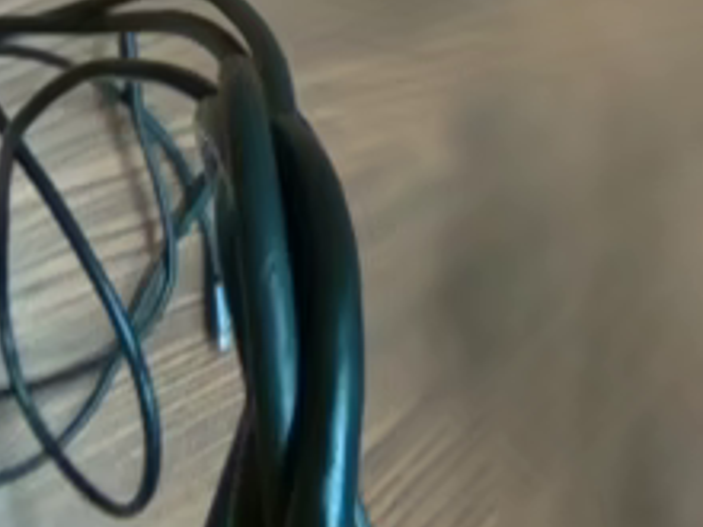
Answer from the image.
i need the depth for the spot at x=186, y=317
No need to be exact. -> 17 inches
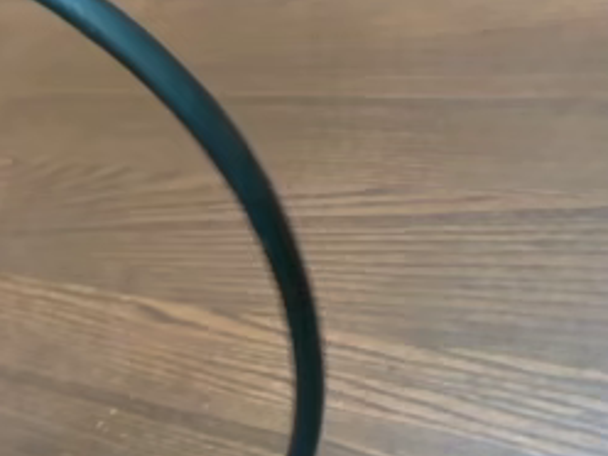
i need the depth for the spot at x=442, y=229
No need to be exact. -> 21 inches
